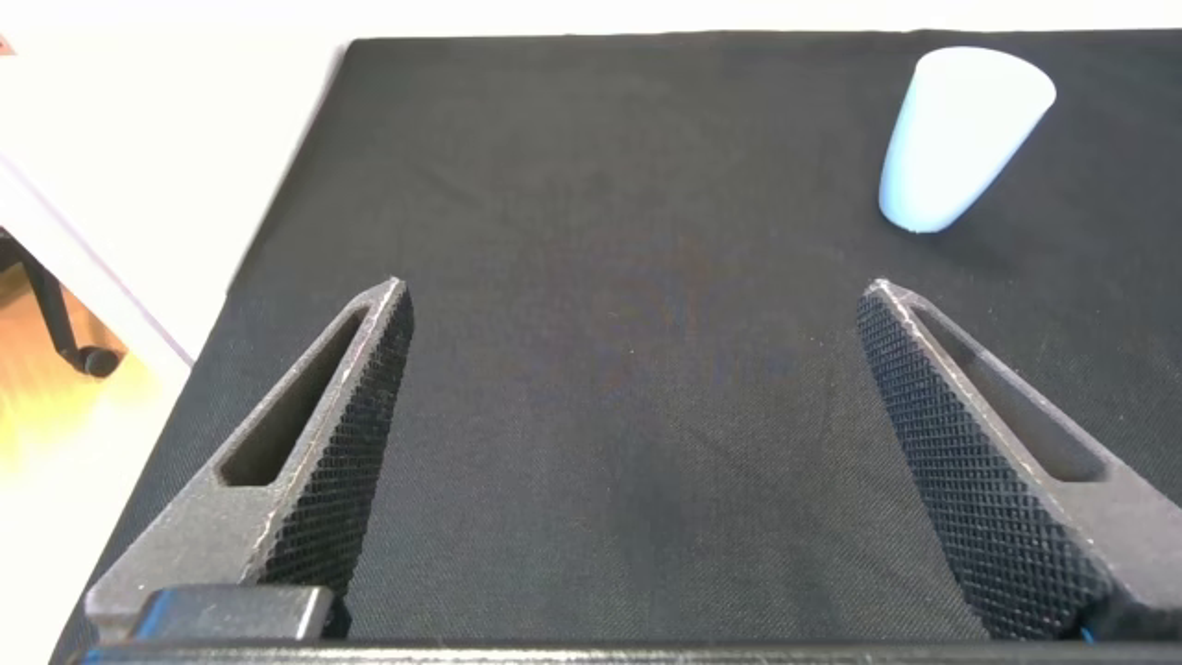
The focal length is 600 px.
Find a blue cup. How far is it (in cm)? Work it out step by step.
Position in the image: (957, 139)
Endpoints: (904, 99), (1000, 171)
Apparent size = √((1000 - 904)² + (171 - 99)²) = 120 px
Actual size ≈ 7.4 cm
Distance = focal length × actual size / apparent size = 600 × 7.4 / 120 = 37.0 cm
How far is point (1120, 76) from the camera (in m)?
0.547
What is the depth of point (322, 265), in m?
0.420
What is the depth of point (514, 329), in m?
0.380
